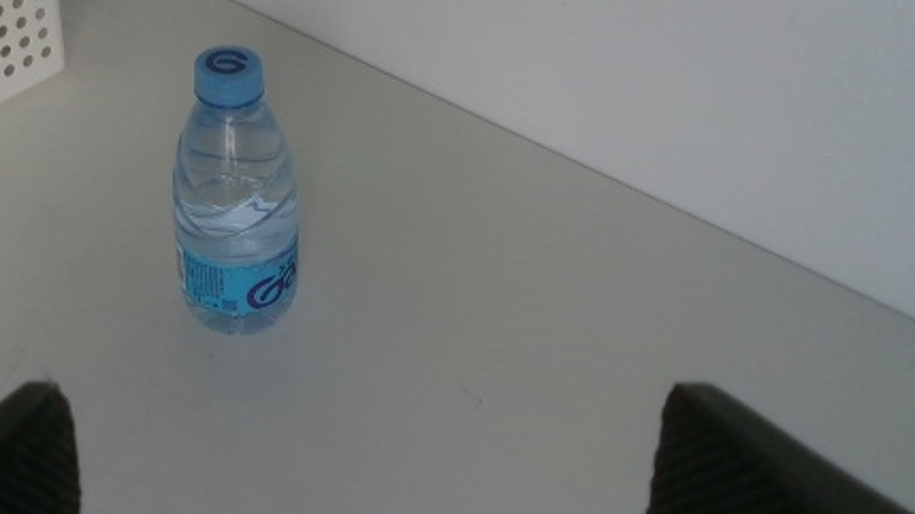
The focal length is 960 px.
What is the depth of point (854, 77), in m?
0.51
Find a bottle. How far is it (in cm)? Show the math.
Position in the image: (237, 207)
Edges: (173, 190), (297, 190)
Size in pixels = 297 - 173 = 124 px
Actual size ≈ 6.2 cm
Depth = focal length × actual size / size in pixels = 960 × 6.2 / 124 = 48.0 cm
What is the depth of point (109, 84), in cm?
70.8
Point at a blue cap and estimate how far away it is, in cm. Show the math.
Position in the image: (227, 62)
Edges: (195, 77), (261, 77)
Size in pixels = 261 - 195 = 66 px
Actual size ≈ 3.1 cm
Depth = focal length × actual size / size in pixels = 960 × 3.1 / 66 = 45.1 cm
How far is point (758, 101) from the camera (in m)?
0.55
